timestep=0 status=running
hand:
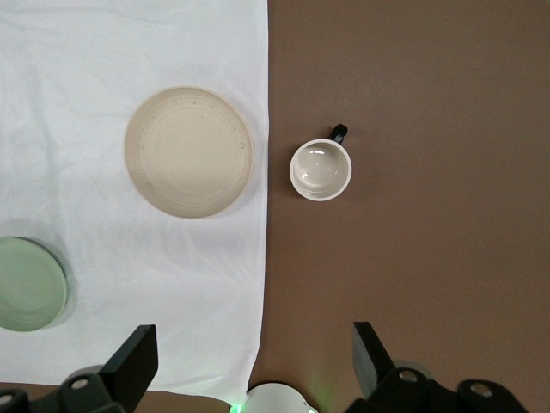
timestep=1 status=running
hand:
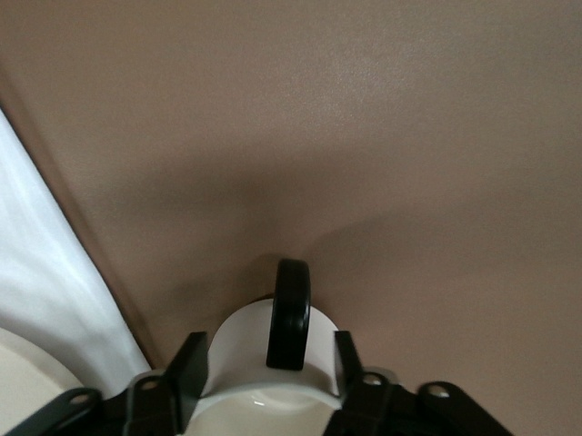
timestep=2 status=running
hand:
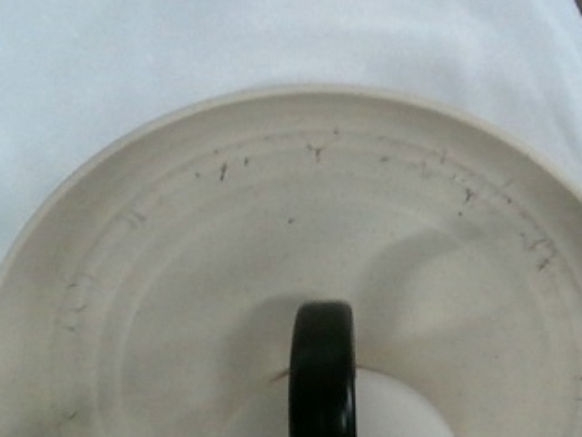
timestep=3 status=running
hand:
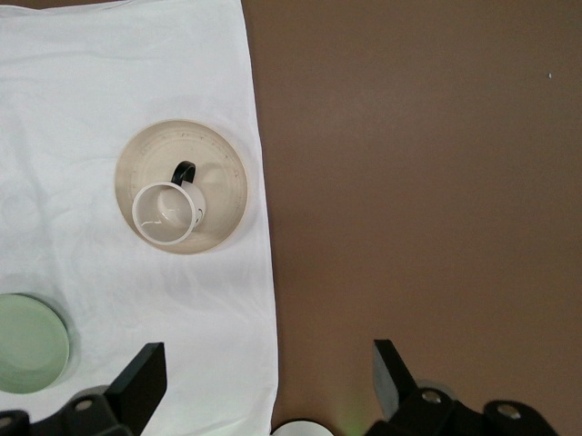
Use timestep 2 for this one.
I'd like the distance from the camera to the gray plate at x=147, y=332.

Depth: 25.0 cm.

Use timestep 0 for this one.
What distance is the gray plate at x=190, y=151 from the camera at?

Close to 58.5 cm.

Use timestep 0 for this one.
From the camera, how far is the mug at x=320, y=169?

58.8 cm or so.

